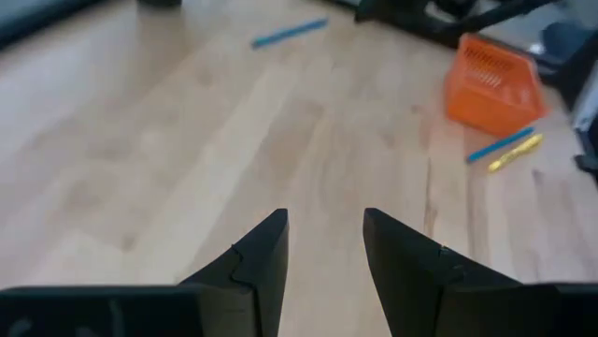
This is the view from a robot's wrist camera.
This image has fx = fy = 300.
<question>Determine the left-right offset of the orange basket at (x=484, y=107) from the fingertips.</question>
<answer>Right: 22.8 cm</answer>
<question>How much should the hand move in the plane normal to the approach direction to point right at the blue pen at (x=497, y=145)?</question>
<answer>Right: 25.3 cm, down: 5.0 cm</answer>
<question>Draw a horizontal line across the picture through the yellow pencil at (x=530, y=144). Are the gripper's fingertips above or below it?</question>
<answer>Below</answer>
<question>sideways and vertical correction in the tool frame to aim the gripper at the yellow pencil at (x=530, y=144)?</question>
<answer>Right: 30.3 cm, down: 5.1 cm</answer>
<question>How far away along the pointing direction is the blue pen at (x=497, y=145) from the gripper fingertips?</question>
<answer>About 29.6 cm</answer>
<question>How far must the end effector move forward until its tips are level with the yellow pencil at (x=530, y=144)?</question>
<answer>About 30.4 cm</answer>
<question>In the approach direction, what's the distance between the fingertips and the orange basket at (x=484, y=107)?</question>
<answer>About 30.1 cm</answer>
